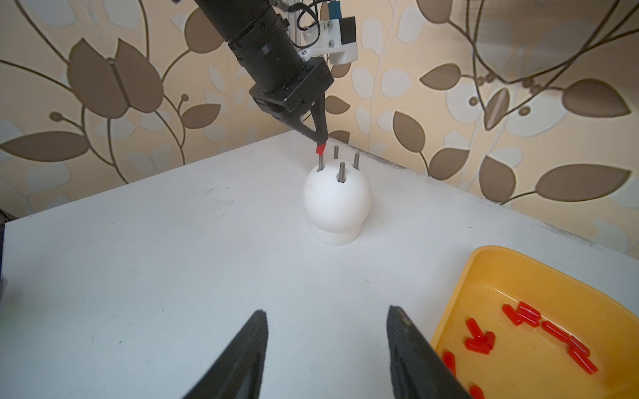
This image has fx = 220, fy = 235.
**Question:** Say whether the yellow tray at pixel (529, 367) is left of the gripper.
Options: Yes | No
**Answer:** No

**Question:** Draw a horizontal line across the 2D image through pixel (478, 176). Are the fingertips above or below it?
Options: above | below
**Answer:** below

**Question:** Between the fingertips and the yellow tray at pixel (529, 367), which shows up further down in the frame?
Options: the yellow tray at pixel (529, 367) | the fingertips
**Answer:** the yellow tray at pixel (529, 367)

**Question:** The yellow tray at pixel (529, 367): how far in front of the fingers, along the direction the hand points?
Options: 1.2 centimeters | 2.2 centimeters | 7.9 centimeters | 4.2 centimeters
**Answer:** 7.9 centimeters

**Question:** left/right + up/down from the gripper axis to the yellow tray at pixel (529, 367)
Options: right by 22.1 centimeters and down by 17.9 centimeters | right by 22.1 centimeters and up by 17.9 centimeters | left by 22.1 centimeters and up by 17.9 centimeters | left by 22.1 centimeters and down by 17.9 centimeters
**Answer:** right by 22.1 centimeters and down by 17.9 centimeters

